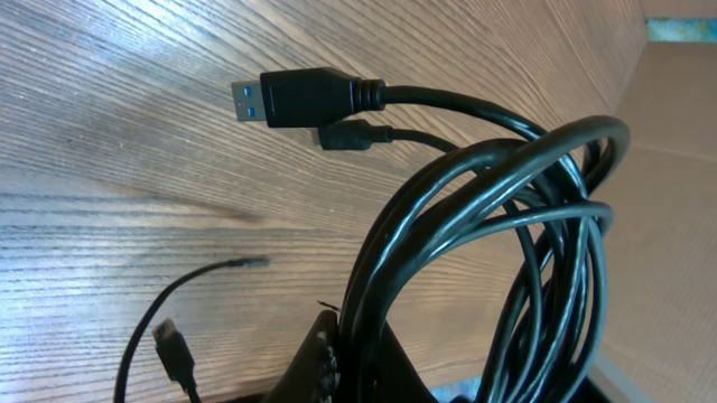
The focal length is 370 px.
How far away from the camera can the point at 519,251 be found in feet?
2.297

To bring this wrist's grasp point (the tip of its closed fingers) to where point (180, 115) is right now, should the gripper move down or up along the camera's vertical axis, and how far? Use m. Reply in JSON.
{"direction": "up", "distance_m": 0.096}

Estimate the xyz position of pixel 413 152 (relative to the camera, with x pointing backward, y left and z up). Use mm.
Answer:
(-425, -63, 58)

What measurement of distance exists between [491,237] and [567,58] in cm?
30.9

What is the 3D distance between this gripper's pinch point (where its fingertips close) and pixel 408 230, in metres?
0.032

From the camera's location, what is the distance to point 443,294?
0.579m

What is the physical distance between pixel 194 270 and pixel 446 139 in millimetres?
317

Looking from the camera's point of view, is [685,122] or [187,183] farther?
[685,122]

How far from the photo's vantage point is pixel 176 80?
25.1cm

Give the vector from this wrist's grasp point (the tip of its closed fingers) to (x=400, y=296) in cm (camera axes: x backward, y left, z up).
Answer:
(-41.4, -5.8, -9.7)

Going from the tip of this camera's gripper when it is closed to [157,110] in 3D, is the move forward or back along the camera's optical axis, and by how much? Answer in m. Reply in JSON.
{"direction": "forward", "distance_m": 0.156}

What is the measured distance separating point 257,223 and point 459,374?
0.603m

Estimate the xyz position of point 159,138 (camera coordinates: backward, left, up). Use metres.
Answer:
(-0.257, 0.142, 0.046)

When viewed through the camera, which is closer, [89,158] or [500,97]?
[89,158]

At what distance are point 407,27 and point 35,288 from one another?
36.9cm

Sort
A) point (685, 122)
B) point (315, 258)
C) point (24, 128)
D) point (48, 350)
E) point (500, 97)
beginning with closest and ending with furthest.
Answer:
point (24, 128)
point (48, 350)
point (315, 258)
point (500, 97)
point (685, 122)

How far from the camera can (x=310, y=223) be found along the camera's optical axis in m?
0.368

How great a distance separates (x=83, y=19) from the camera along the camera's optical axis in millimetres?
211

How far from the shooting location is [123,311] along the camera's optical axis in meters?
0.284

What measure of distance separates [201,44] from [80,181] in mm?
123

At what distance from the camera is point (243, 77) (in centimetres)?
27.9

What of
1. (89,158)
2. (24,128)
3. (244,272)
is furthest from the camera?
(244,272)

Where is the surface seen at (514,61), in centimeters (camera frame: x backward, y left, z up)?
(-48.4, -20.7, 18.9)

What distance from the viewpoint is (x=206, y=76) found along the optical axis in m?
0.262

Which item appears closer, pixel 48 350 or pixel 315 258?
pixel 48 350

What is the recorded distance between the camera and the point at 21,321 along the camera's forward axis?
0.245m

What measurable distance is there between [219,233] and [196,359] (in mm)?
131
